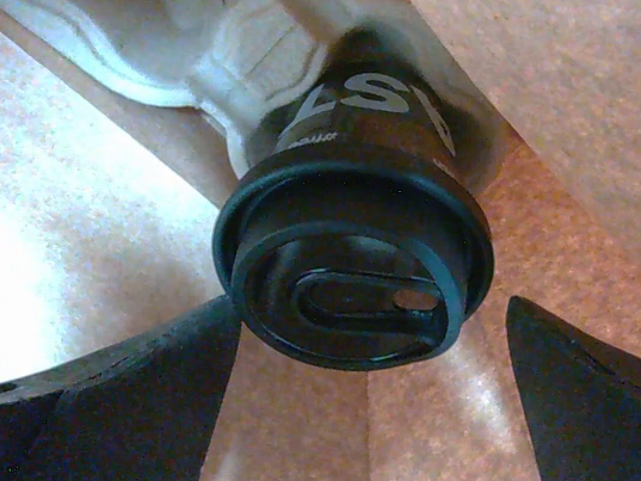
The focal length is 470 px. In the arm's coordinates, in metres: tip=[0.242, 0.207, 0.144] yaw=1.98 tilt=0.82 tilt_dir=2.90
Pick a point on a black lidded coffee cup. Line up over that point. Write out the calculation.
Black lidded coffee cup: pixel (355, 264)
Spot straight below the gripper: (370, 307)
Gap right in the image ≈ -0.014 m
Gap up in the image ≈ 0.020 m
Image right, in the arm's axes = (cos(yaw), sin(yaw)) = (cos(1.98), sin(1.98)) = (-0.398, 0.917)
Image up, in the arm's axes = (-sin(yaw), cos(yaw)) = (-0.917, -0.398)
Move = gap right × image right + gap up × image up = -0.014 × (-0.398, 0.917) + 0.020 × (-0.917, -0.398) = (-0.013, -0.021) m
Goal = tip + move = (0.242, 0.207) + (-0.013, -0.021) = (0.229, 0.186) m
Length of the move = √((-0.013)² + (-0.021)²) = 0.025 m
Lined up to begin with (within 0.02 m)? 0.025 ≥ 0.02, so no
